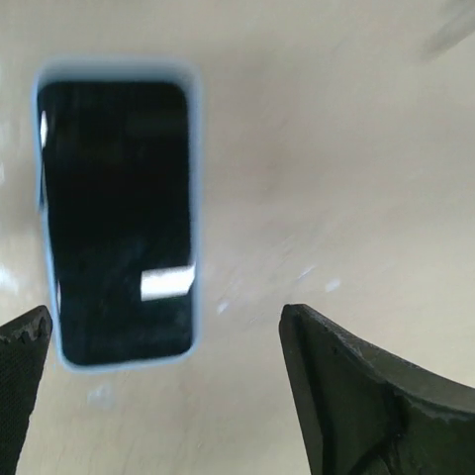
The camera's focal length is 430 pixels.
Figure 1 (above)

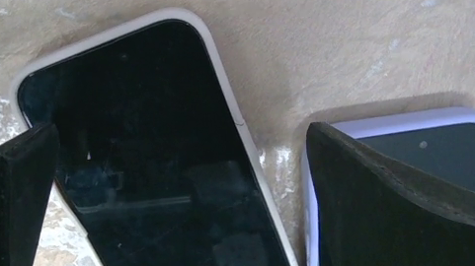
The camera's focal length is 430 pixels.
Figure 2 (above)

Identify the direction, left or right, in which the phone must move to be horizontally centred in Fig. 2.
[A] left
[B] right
B
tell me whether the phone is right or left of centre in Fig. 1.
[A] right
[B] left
B
